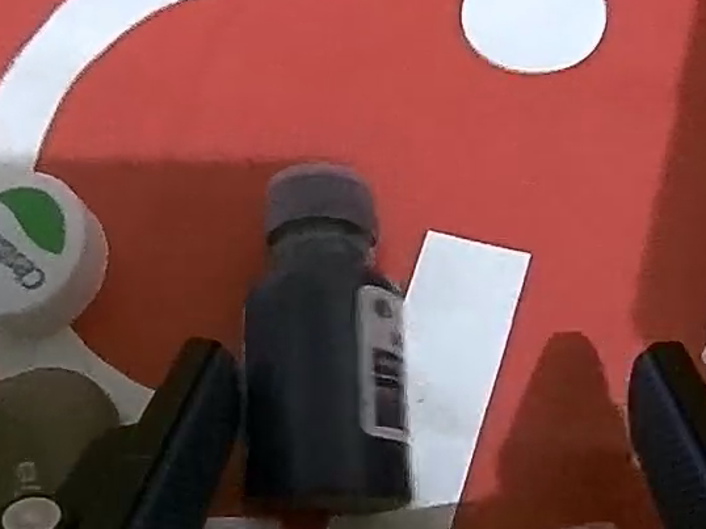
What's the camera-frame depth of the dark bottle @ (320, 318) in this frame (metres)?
0.12 m
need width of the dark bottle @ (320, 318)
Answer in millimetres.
25 mm
